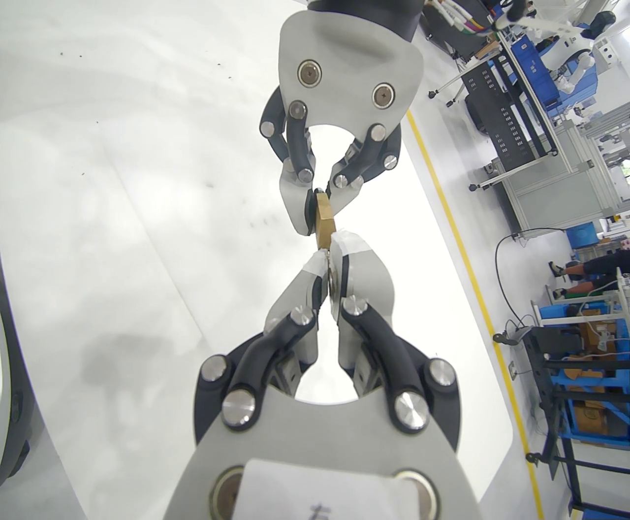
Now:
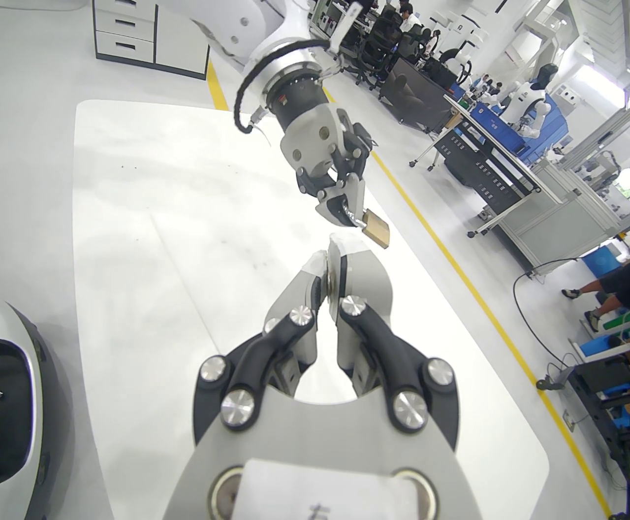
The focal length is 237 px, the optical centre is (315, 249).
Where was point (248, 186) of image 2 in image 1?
[249, 101]
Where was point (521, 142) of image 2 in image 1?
[556, 95]
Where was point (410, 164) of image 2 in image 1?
[430, 95]
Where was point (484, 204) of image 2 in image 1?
[494, 156]
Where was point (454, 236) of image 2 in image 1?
[455, 186]
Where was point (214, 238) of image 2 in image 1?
[198, 177]
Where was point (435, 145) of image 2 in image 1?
[462, 76]
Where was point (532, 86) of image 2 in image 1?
[583, 33]
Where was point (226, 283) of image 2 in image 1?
[214, 245]
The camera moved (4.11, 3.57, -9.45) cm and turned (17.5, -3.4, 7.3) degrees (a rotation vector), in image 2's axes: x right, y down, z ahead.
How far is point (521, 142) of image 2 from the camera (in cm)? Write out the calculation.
In image 1: (556, 95)
Lens distortion: too large to triangulate
Depth by eye: about 204.0 cm
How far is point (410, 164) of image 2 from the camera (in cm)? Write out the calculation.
In image 1: (430, 95)
Lens distortion: too large to triangulate
Depth by eye: about 294.4 cm
